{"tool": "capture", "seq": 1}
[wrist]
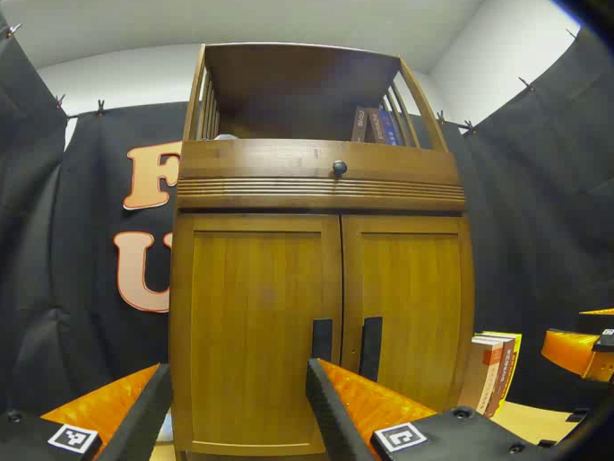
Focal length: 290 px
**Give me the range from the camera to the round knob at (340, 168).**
20.2 inches.

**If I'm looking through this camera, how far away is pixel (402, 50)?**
83.8 inches.

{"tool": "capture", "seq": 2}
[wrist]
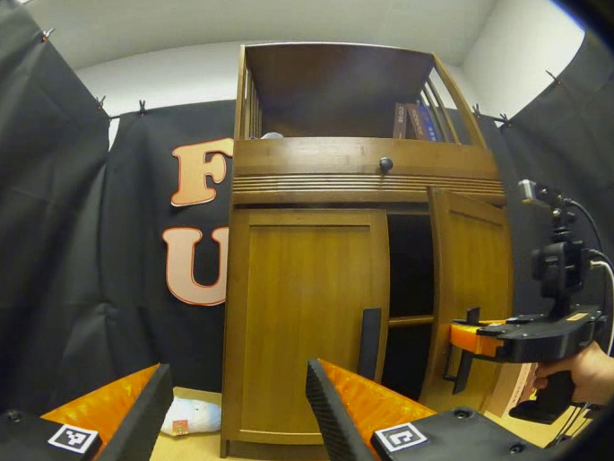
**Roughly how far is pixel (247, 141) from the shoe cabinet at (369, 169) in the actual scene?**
9.8 inches.

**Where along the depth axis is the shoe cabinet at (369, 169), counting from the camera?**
21.0 inches.

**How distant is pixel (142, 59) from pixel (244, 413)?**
114.5 inches.

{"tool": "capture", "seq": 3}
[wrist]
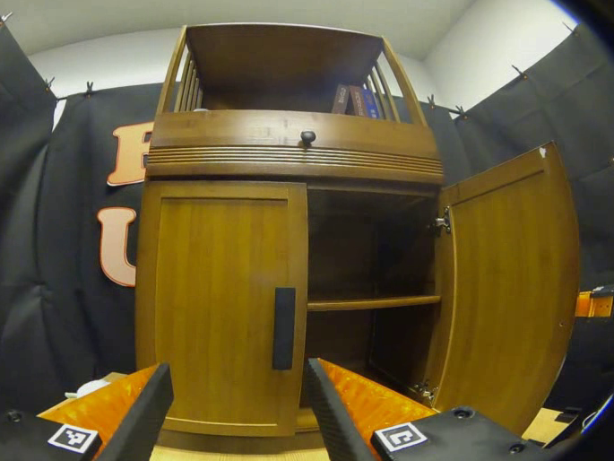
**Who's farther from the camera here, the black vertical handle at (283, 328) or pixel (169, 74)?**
Pixel (169, 74).

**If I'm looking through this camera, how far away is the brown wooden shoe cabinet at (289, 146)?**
19.5 inches.

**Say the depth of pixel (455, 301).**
18.3 inches.

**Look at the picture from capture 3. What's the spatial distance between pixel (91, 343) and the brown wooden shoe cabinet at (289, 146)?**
42.8 inches.

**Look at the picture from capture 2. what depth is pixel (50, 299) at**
23.3 inches.

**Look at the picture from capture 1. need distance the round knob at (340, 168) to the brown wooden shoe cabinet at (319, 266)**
8.0 inches.

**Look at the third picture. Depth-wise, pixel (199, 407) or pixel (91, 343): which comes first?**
Pixel (199, 407).

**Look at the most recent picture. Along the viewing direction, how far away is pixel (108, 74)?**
58.5 inches.

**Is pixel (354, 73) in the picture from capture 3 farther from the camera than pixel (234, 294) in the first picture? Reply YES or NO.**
YES.

